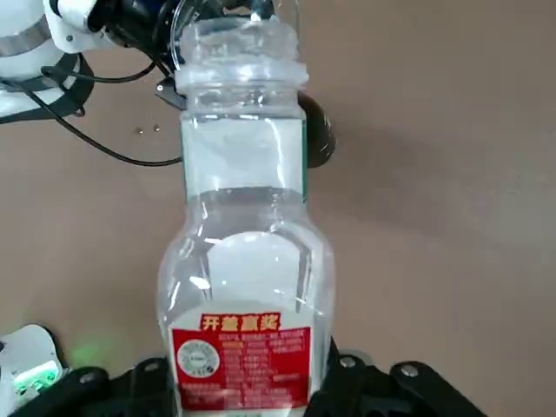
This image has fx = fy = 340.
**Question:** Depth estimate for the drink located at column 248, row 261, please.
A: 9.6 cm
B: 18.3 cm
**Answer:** A

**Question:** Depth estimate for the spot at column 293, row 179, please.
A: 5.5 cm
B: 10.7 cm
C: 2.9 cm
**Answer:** B

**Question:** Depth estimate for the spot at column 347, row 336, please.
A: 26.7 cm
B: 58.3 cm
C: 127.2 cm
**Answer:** B

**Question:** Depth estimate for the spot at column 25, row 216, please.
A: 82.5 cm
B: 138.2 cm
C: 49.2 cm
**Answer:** A

